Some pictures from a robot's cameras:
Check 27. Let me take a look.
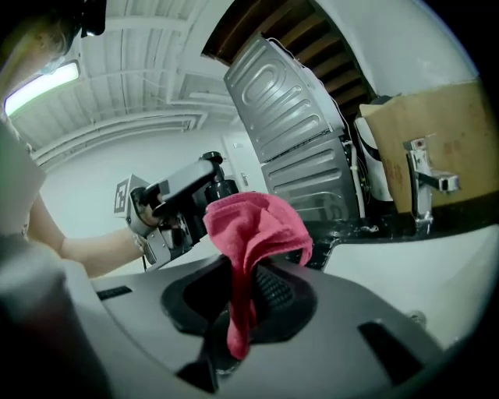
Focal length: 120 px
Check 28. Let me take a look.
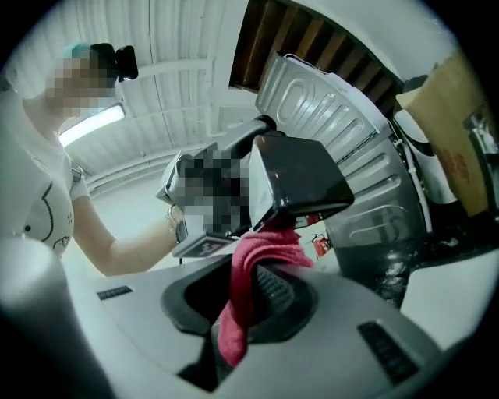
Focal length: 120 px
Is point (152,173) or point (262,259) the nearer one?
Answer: point (262,259)
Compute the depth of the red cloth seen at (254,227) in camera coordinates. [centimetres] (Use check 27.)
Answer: roughly 10.4 centimetres
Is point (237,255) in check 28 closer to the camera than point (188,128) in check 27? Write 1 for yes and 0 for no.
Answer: 1
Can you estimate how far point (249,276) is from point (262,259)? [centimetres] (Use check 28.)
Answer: roughly 2.1 centimetres
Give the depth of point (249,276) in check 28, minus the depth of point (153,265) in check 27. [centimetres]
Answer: -4.2 centimetres
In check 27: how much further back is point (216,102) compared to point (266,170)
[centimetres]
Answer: roughly 85.4 centimetres
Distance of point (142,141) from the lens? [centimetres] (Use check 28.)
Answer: roughly 146.9 centimetres
